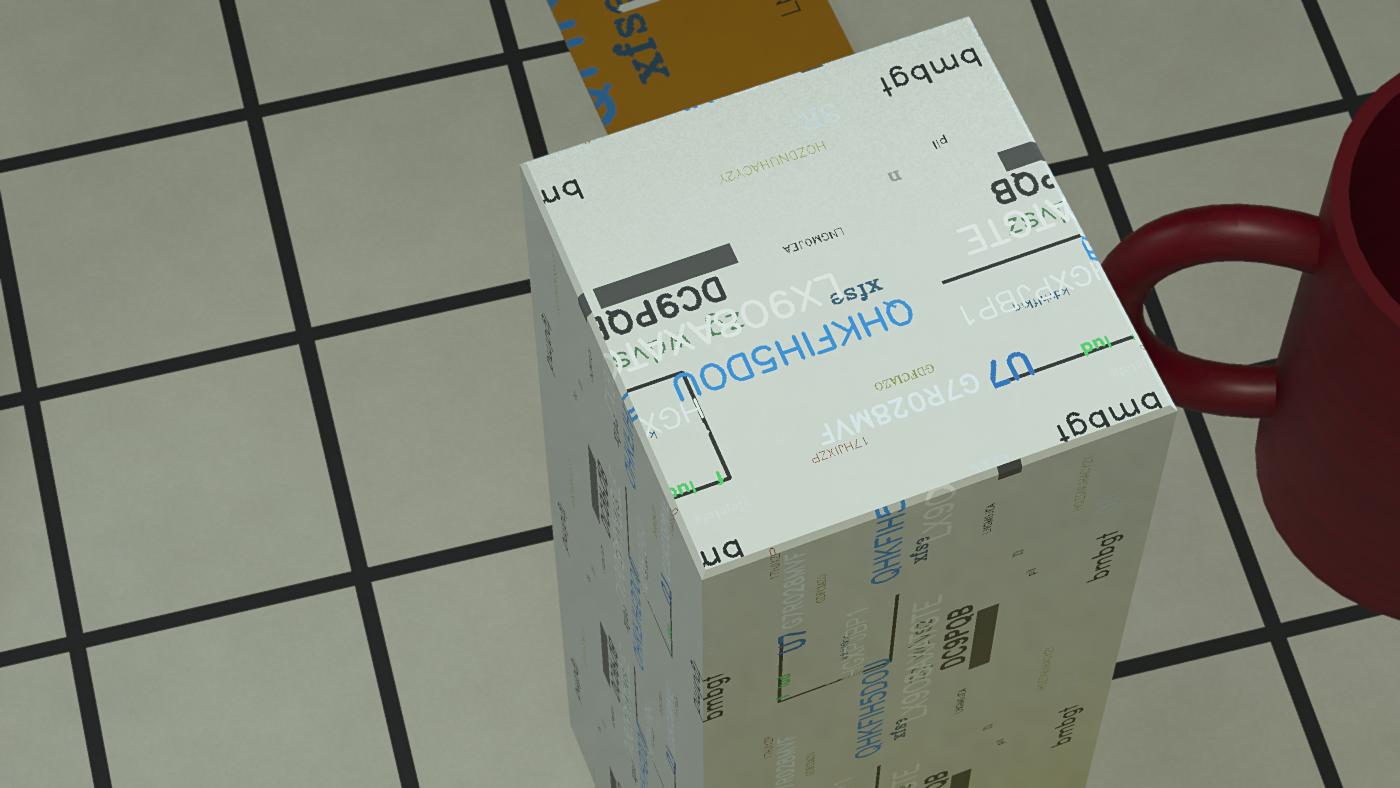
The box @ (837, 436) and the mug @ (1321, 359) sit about 17.8 centimeters from each other.
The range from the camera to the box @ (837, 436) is 44.2 centimeters.
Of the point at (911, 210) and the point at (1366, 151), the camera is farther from the point at (1366, 151).
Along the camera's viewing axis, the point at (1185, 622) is 63.8 centimeters out.
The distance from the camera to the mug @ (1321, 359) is 59.5 centimeters.
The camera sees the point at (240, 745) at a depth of 62.7 centimeters.
